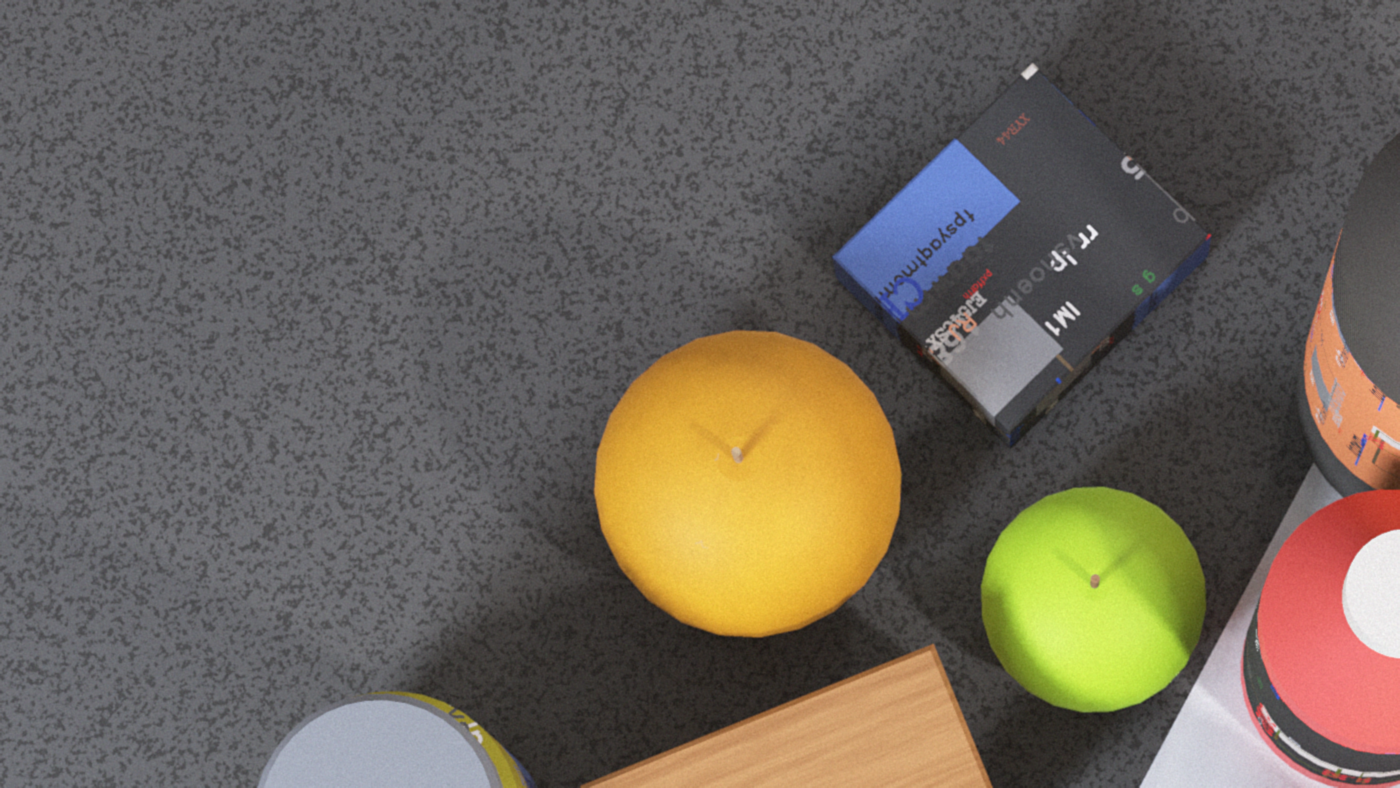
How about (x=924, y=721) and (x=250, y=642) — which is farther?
(x=250, y=642)

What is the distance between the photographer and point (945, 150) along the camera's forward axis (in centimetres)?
119.8

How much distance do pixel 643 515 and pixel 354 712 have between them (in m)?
0.10

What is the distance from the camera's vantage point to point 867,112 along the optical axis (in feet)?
4.04

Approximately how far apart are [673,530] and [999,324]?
116 mm

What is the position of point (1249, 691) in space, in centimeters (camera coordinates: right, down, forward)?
(15.0, 8.1, 116.5)

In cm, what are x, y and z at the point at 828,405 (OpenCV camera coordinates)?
(3.5, 0.3, 114.6)

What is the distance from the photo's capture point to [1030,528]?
1157 millimetres

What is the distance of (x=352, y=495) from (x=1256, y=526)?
0.26 meters

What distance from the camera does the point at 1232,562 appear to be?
3.933 ft

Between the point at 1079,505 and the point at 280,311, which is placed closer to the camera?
the point at 1079,505

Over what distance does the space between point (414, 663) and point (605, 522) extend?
0.09 metres

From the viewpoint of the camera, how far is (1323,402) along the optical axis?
1134mm

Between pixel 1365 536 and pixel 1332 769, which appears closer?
pixel 1365 536

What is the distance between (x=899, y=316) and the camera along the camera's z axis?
46.84 inches

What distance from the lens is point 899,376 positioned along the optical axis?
47.88 inches

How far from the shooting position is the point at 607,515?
1.16 metres
